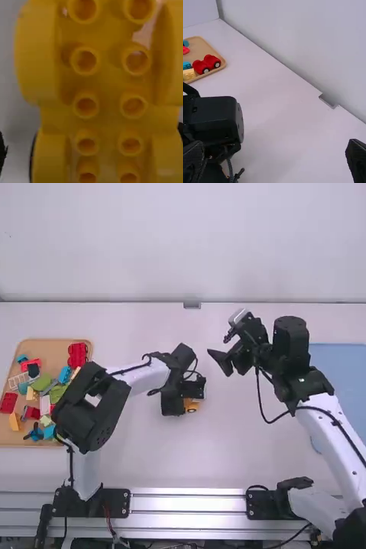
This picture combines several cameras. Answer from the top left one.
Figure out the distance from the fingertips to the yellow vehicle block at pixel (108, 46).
I'd put it at 0.052 m.

